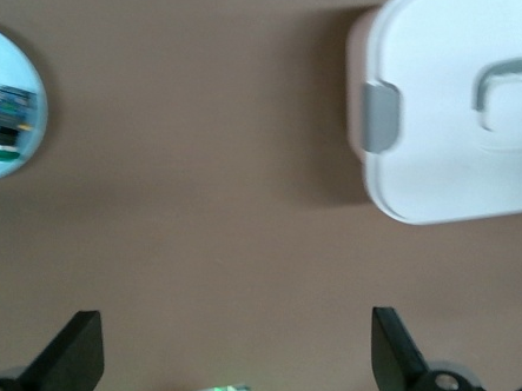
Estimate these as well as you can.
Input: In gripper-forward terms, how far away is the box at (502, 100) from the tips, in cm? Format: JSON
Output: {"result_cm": 29.5}
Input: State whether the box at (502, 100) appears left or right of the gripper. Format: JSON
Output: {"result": "right"}
